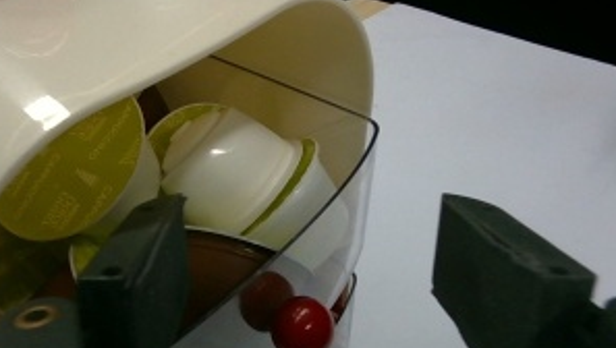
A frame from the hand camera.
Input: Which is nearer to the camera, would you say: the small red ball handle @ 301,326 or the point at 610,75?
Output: The small red ball handle @ 301,326.
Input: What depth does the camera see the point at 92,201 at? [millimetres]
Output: Roughly 124 millimetres.
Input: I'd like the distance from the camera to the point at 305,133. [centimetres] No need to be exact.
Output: Roughly 17 centimetres.
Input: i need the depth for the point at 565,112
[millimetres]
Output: Roughly 435 millimetres.
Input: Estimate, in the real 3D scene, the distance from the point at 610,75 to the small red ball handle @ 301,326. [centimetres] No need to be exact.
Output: Roughly 50 centimetres.
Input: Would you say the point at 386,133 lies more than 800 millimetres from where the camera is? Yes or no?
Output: No.
